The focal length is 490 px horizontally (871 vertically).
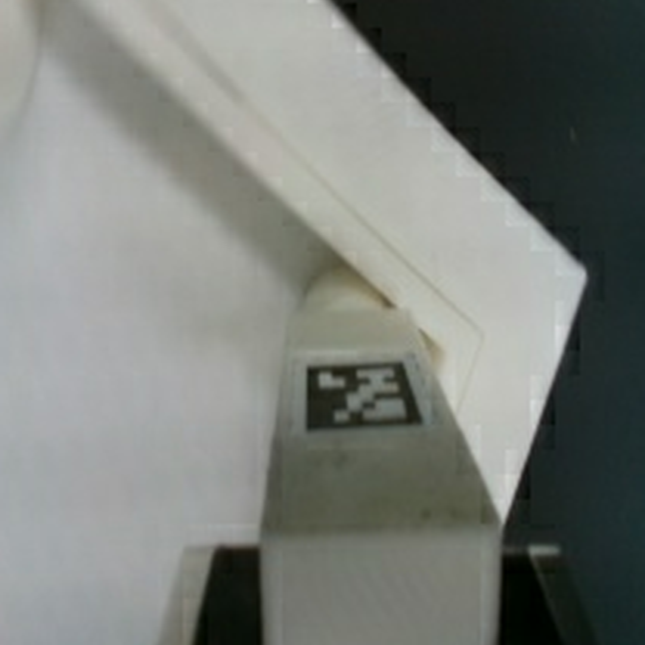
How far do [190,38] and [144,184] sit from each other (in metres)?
0.039

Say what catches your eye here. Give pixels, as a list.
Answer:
- leg [367, 444]

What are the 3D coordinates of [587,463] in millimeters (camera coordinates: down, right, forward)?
(27, 89, 162)

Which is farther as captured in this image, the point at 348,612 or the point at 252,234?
the point at 252,234

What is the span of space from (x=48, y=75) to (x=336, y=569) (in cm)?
12.3

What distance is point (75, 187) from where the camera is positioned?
0.143 metres

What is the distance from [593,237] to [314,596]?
0.425 feet

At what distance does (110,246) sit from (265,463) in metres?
0.059

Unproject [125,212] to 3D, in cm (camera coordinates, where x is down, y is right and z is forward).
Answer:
(-1.8, -5.7, 14.5)

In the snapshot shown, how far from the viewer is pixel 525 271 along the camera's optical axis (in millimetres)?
125

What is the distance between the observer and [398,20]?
0.143 meters

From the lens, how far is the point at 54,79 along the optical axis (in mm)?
139

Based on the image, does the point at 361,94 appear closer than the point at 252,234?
Yes

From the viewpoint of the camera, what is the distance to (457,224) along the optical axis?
4.83 inches

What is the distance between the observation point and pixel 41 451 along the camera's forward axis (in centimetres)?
15.3

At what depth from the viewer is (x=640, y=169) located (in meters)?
0.151

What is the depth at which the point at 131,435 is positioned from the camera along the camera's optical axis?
0.153m

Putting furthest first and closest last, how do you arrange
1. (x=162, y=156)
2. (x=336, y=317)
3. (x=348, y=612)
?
(x=162, y=156) > (x=336, y=317) > (x=348, y=612)
